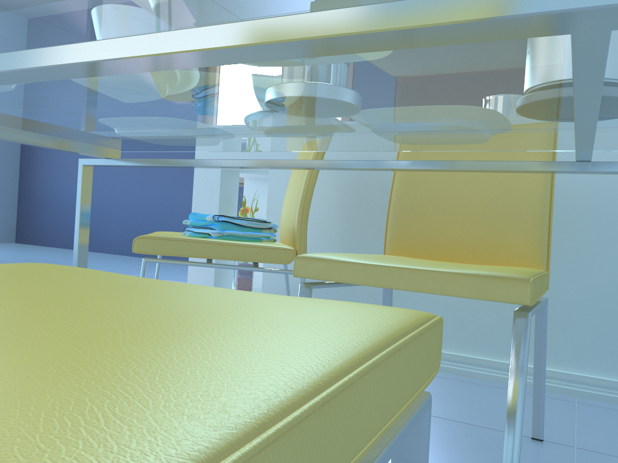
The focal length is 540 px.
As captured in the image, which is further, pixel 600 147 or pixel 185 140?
pixel 185 140

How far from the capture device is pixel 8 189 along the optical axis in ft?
19.3

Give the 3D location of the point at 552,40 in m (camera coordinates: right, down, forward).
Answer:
(0.18, -0.14, 0.39)

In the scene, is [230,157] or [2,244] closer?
[230,157]

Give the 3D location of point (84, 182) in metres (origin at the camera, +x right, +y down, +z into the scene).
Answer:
(-0.54, -0.12, 1.29)

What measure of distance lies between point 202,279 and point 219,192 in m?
0.35

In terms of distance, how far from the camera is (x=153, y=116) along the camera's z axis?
0.80m

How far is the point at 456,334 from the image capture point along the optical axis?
1658 mm

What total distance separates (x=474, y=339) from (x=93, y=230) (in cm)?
469

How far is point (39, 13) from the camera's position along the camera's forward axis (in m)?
0.40

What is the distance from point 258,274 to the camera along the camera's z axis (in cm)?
240

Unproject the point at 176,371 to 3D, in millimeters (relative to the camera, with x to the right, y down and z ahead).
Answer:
(-47, 50, 193)

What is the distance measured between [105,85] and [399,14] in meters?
0.45

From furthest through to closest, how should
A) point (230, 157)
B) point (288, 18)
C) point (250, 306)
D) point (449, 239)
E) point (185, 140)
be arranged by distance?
point (230, 157) > point (449, 239) > point (185, 140) > point (250, 306) > point (288, 18)

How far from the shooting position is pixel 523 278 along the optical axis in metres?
0.76

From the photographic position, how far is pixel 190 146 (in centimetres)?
113

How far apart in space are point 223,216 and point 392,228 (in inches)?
16.7

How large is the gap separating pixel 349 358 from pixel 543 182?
3.30ft

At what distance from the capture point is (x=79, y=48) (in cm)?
38

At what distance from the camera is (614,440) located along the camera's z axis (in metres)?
1.19

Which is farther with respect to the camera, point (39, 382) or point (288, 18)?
point (288, 18)

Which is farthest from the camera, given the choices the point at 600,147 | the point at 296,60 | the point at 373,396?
the point at 600,147

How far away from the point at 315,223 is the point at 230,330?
5.33ft
